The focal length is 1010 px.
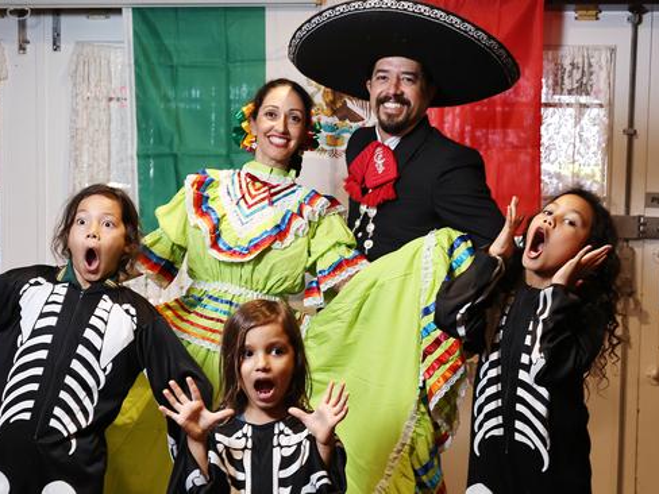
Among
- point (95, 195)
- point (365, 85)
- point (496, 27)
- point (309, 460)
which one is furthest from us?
point (496, 27)

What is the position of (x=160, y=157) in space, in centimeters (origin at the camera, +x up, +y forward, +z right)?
(33, 374, -63)

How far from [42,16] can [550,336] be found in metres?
2.55

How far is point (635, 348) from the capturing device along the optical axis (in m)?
3.78

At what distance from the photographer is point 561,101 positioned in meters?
3.74

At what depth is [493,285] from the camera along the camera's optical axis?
7.49ft

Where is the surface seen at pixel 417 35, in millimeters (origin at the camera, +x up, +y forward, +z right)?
(539, 2575, 226)

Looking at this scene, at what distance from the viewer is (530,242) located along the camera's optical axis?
2280 mm

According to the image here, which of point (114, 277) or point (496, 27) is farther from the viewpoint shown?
point (496, 27)

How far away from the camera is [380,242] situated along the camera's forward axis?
2.67m

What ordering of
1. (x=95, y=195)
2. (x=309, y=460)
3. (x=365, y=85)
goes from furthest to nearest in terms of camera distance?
(x=365, y=85) > (x=95, y=195) > (x=309, y=460)

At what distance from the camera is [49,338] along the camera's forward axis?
7.58 feet

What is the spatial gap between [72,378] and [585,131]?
2236 millimetres

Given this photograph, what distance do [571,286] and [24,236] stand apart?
7.87ft

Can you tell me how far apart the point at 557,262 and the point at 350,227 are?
0.73 meters

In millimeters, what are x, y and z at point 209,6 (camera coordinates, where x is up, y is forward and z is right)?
(897, 3741, -445)

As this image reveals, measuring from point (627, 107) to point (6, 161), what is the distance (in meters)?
2.38

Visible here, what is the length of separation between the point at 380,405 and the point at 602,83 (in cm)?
180

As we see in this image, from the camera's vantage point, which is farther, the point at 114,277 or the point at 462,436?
the point at 462,436

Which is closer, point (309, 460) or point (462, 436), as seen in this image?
point (309, 460)

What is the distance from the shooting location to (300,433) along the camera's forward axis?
2060mm

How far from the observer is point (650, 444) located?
12.5 ft

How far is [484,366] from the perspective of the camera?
2364 millimetres
